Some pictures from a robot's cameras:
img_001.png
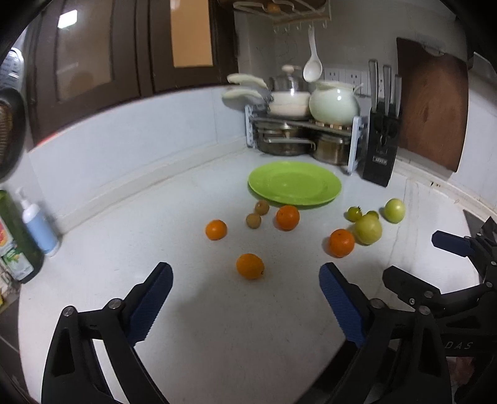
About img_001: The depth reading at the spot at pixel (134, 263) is eleven inches.
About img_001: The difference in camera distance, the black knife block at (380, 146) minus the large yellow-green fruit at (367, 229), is five inches.
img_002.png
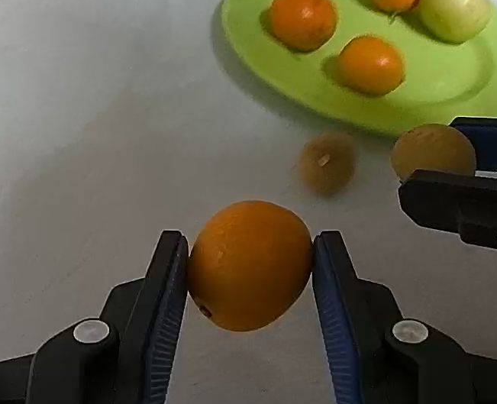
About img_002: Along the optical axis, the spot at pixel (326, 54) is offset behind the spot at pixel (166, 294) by seven inches.
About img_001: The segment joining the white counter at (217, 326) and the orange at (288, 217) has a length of eight inches.
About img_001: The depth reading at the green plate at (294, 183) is eighteen inches.
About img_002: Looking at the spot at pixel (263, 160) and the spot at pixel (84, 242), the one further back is the spot at pixel (263, 160).
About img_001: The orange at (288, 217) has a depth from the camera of twelve inches.
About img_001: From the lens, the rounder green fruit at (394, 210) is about eleven inches away.
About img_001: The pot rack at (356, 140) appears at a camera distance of sixteen inches.
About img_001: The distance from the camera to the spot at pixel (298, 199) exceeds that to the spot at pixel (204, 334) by eight inches.
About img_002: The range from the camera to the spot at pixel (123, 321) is three inches.
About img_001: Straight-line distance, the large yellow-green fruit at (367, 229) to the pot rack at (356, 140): eleven inches.
